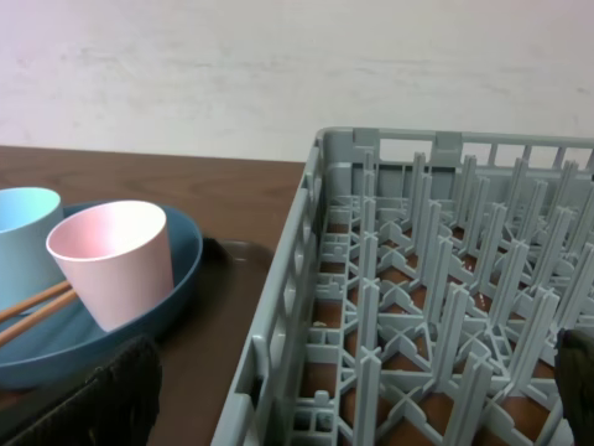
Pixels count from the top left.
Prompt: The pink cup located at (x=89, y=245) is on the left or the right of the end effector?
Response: left

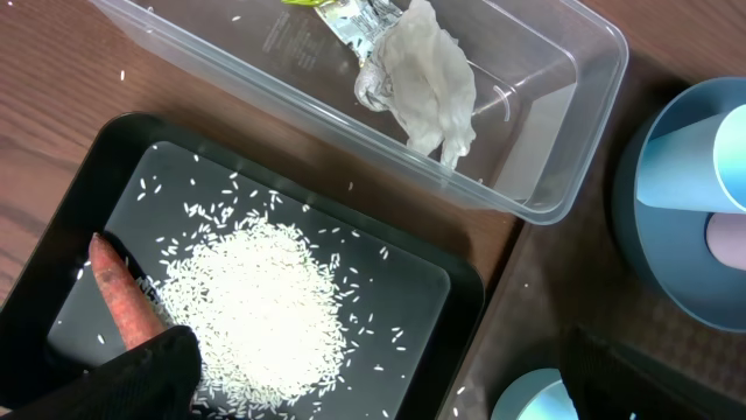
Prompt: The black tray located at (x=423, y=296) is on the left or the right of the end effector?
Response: right

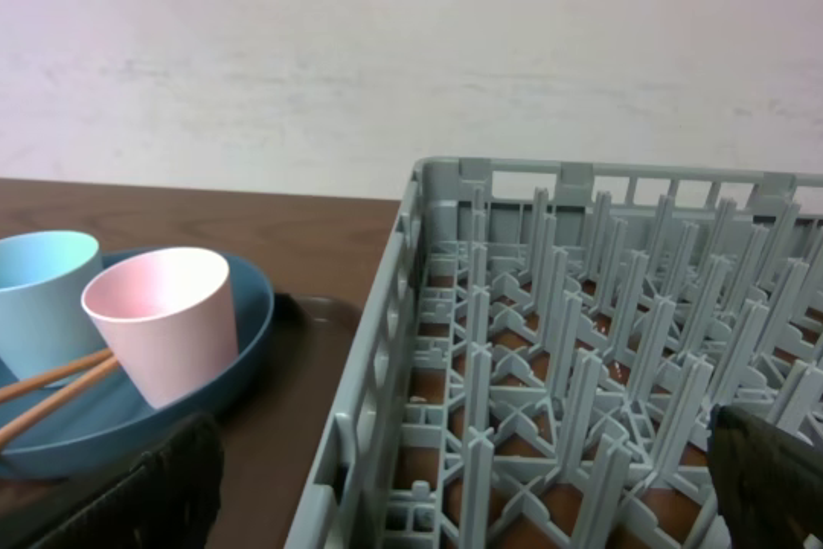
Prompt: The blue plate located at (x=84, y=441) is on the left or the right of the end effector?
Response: left

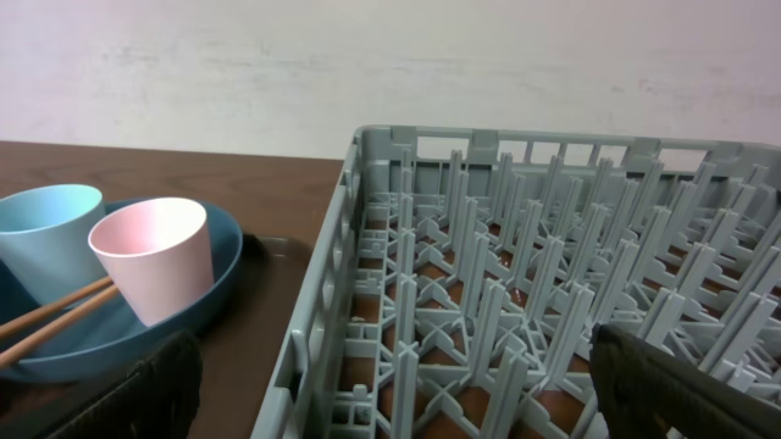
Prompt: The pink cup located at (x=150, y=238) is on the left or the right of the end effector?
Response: left

